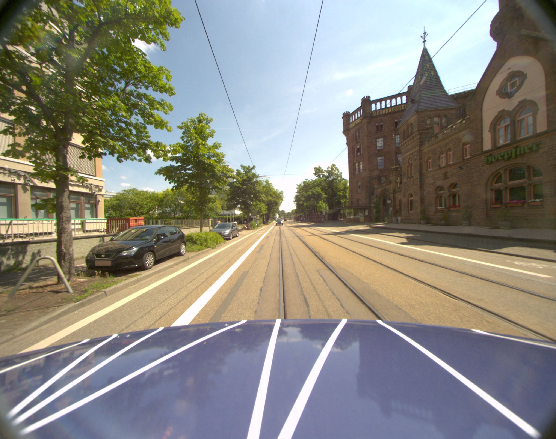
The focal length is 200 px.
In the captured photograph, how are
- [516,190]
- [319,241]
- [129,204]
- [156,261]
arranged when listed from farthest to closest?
[129,204], [516,190], [319,241], [156,261]

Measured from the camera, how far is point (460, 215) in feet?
51.6

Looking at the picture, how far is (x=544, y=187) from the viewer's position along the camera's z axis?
35.1ft

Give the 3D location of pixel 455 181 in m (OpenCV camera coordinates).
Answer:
(14.97, -3.39, 16.53)

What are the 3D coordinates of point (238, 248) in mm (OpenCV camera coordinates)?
(-2420, 1599, 11610)

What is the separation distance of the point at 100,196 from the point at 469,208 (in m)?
33.3

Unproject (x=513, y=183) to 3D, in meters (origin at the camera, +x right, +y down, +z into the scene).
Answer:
(14.88, -2.41, 12.39)

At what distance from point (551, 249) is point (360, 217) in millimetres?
30283

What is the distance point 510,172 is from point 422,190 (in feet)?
25.1

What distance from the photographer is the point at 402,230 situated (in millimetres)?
17679

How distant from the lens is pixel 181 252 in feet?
29.2

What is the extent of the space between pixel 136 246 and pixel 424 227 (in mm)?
21345

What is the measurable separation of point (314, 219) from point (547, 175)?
51.9m

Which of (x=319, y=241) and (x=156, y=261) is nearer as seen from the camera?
(x=156, y=261)

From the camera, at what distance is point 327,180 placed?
7119 centimetres

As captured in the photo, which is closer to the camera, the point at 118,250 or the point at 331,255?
the point at 118,250

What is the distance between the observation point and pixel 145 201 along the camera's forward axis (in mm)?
33249

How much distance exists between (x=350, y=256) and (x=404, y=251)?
2698mm

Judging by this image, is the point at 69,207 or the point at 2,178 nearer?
the point at 2,178

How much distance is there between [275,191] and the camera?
62.8 meters

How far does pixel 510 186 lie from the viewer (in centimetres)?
1238

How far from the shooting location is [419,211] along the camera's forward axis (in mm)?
20604

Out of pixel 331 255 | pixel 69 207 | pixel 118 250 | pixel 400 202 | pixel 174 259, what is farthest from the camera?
pixel 400 202
